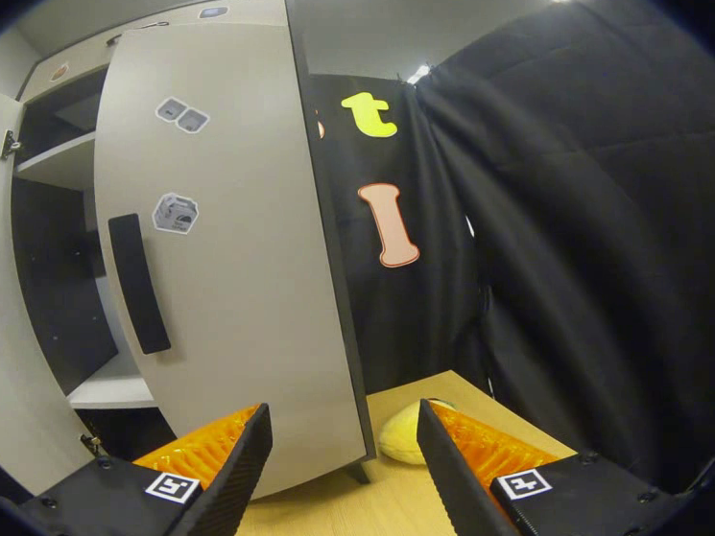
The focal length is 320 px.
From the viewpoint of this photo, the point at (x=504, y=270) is ninety-seven centimetres away.
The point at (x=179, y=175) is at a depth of twenty-eight centimetres.
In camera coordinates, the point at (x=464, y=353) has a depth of one hundred nine centimetres.
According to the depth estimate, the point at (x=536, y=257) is eighty-four centimetres from the camera.
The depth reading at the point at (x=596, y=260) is sixty-four centimetres.
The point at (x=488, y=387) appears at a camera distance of one hundred ten centimetres.
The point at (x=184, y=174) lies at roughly twenty-eight centimetres from the camera.
